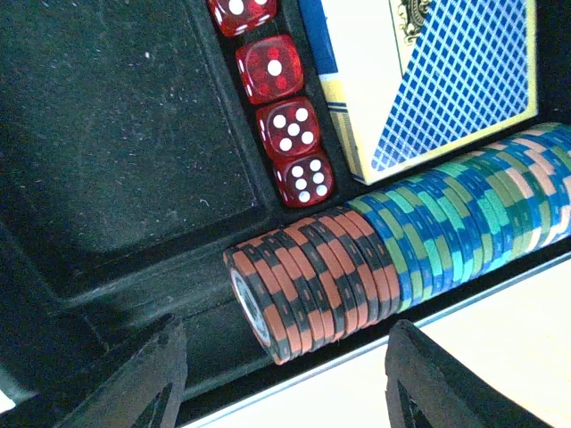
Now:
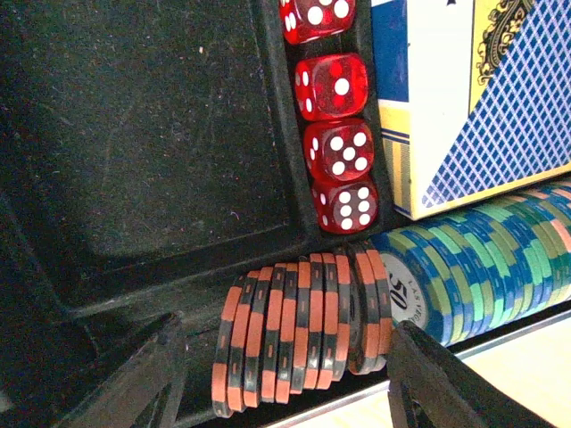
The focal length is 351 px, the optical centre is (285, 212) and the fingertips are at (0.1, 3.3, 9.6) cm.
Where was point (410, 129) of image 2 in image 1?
[345, 97]
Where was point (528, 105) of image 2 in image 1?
[465, 59]
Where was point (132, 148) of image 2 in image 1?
[101, 152]
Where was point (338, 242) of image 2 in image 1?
[301, 214]
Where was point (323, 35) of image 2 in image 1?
[250, 23]
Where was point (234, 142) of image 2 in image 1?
[192, 134]
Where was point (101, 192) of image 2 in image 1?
[79, 194]
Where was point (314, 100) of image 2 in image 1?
[251, 84]
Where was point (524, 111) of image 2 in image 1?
[462, 64]
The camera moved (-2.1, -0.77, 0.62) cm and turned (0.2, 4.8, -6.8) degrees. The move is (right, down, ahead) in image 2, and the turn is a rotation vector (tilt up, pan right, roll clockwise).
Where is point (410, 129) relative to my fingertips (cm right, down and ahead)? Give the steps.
Match in image 1: (345, 97)
Lens distortion: small
With the camera's turn undone = (345, 97) rotated by (-0.2, -4.8, 6.8) degrees = (328, 106)
Shift in x = 328 - 410 = -82 px
Pixels from centre = 328 - 285 = 43 px
Depth = (focal length * move right - pixels from centre * move ahead) / shift = (351 * (-2.1) - 43 * 0.62) / (-82) = (-737.1 - 26.66) / (-82) = -763.76 / (-82) = 9.3 cm
Right of the camera = (x - centre x) * depth / focal length = (410 - 285) * 9.3 / 351 = 3.3 cm
Down from the camera = (y - centre y) * depth / focal length = (129 - 212) * 9.3 / 351 = -2.2 cm
Offset = (right, down, depth) - fingertips = (3.3, -2.2, 9.3) - (0.1, 3.3, 9.6) = (3.2, -5.5, -0.3) cm
Is that point where the fingertips would close? no
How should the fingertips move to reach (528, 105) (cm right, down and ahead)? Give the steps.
Match in image 1: (465, 59)
Lens distortion: small
With the camera's turn undone = (465, 59) rotated by (-0.2, -4.8, 6.8) degrees = (445, 86)
Shift in x = 445 - 528 = -83 px
Pixels from centre = 445 - 285 = 160 px
Depth = (focal length * move right - pixels from centre * move ahead) / shift = (351 * (-2.1) - 160 * 0.62) / (-83) = (-737.1 - 99.2) / (-83) = -836.3 / (-83) = 10.1 cm
Right of the camera = (x - centre x) * depth / focal length = (528 - 285) * 10.1 / 351 = 7.0 cm
Down from the camera = (y - centre y) * depth / focal length = (105 - 212) * 10.1 / 351 = -3.1 cm
Offset = (right, down, depth) - fingertips = (7.0, -3.1, 10.1) - (0.1, 3.3, 9.6) = (6.9, -6.4, 0.5) cm
Is that point where the fingertips would close? no
